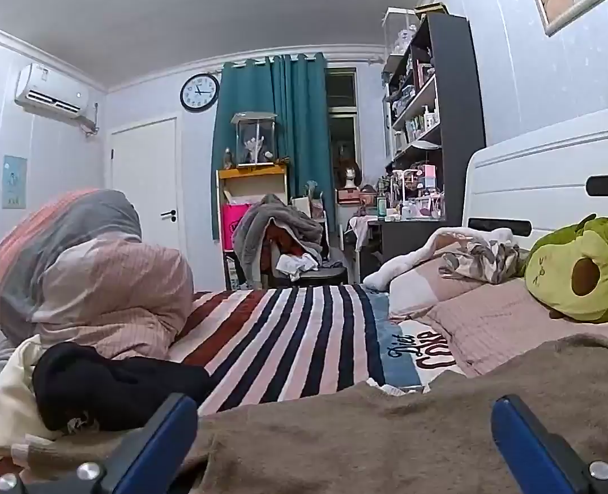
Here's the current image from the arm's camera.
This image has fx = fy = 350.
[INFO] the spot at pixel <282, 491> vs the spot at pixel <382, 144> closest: the spot at pixel <282, 491>
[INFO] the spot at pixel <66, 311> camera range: 0.70 m
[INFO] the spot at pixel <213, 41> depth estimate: 2.89 m
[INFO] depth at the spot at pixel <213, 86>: 3.30 m
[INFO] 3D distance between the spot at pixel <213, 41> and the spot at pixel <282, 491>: 3.57 m
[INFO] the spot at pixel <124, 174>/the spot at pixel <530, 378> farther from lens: the spot at pixel <124, 174>
